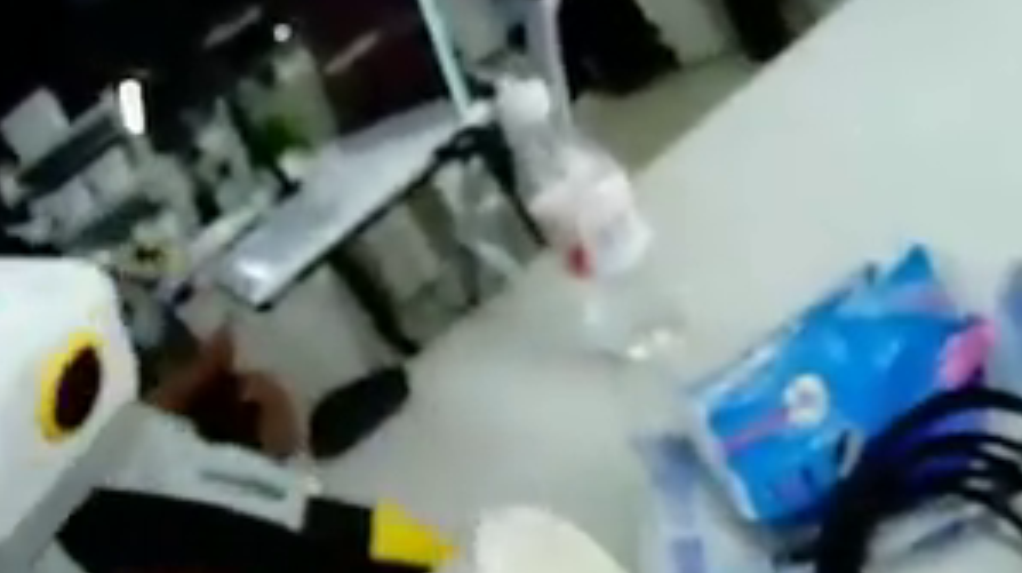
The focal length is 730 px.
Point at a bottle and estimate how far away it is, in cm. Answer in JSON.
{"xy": [577, 193], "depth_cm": 39.2}
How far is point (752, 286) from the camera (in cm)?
43.5
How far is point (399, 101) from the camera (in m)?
0.697
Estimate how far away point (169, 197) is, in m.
4.120
